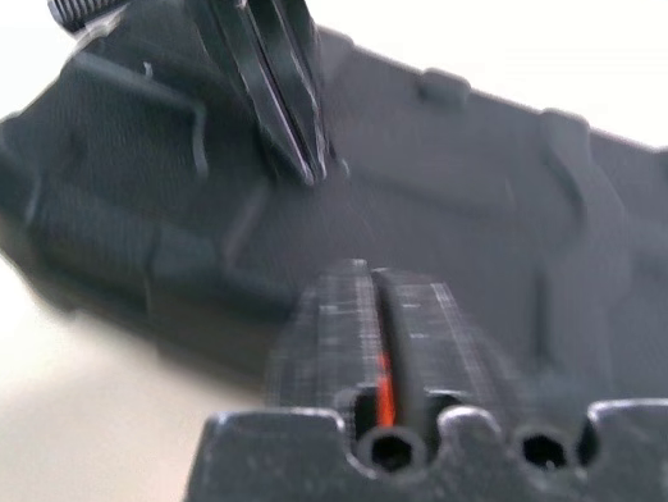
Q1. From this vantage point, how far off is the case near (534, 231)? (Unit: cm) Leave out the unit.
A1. 17.2

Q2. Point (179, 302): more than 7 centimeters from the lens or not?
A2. Yep

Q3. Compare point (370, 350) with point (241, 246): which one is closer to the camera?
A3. point (370, 350)

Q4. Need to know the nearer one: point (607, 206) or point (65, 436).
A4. point (65, 436)

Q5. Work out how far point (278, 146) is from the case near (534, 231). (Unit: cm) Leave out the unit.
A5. 9.1

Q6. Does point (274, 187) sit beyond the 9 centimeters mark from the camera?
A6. Yep

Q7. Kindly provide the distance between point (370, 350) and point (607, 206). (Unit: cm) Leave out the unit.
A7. 15.6

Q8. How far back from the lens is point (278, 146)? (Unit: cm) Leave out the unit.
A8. 15.4

